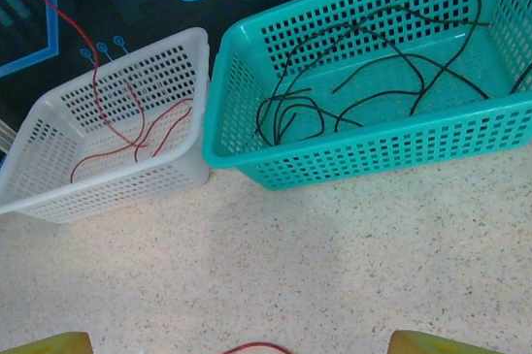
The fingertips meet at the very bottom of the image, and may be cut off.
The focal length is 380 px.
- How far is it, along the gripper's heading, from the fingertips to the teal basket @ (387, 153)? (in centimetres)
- 29.9 cm
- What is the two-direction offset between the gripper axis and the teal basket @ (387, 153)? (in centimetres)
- 15.2 cm to the right / 4.5 cm down
